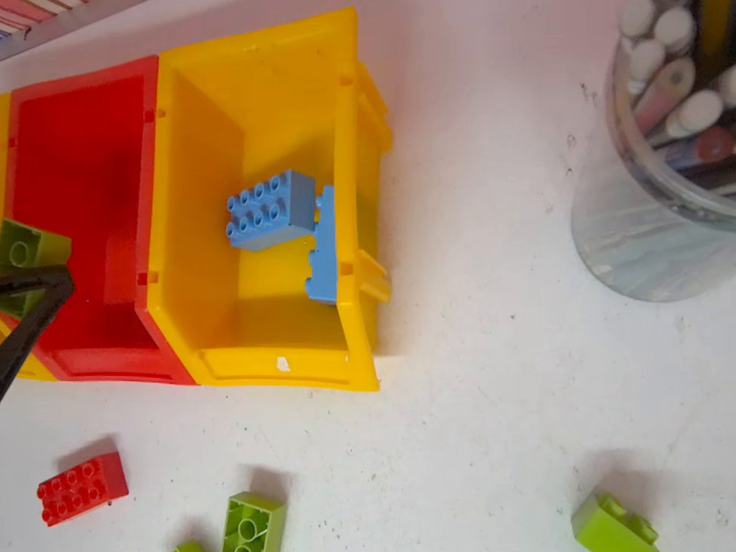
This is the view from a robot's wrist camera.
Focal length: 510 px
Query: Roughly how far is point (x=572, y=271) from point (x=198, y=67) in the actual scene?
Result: About 9.3 inches, straight-line.
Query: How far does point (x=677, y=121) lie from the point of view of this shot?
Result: Roughly 4.7 inches.
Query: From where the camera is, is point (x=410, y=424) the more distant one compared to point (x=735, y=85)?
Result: Yes
